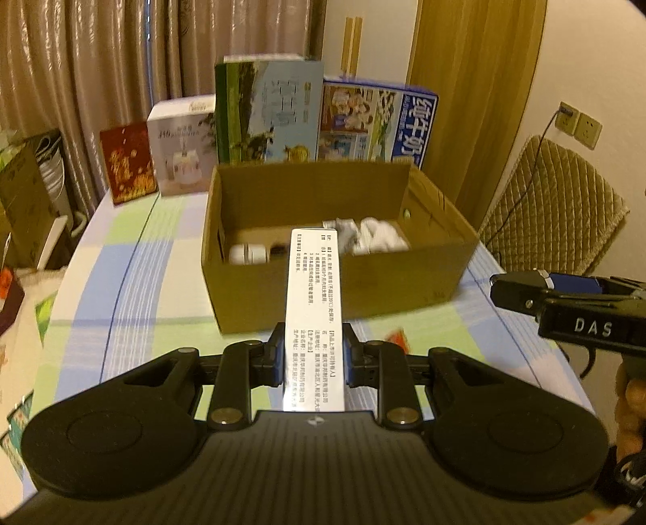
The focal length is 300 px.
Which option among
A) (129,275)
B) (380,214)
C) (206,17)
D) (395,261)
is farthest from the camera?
(206,17)

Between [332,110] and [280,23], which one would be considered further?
[280,23]

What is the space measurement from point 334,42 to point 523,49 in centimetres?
74.8

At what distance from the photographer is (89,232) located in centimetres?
48.1

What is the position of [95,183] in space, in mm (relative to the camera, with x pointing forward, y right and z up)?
(1317, -1224, 404)

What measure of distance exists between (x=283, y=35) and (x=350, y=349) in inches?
59.89

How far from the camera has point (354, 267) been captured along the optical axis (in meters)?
0.322

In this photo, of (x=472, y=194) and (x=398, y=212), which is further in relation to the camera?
(x=472, y=194)

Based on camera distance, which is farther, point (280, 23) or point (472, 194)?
point (280, 23)

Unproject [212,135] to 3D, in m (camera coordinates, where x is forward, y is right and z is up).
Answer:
(0.524, -0.199, 0.232)

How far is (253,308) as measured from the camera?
13.31 inches

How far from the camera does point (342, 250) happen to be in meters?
0.431

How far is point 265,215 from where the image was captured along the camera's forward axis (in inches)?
20.04

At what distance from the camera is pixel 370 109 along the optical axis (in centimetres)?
60.1

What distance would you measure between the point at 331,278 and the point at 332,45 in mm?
1292

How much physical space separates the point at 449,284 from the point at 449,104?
0.598m

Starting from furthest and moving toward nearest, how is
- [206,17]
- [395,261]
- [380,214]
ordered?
1. [206,17]
2. [380,214]
3. [395,261]

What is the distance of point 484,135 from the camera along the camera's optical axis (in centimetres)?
82.0

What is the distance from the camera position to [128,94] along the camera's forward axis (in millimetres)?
1093

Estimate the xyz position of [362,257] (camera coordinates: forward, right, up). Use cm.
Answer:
(31.5, 5.0, -0.1)

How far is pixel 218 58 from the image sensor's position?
3.764ft

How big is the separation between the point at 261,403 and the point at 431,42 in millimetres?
843

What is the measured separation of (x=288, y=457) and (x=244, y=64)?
560mm
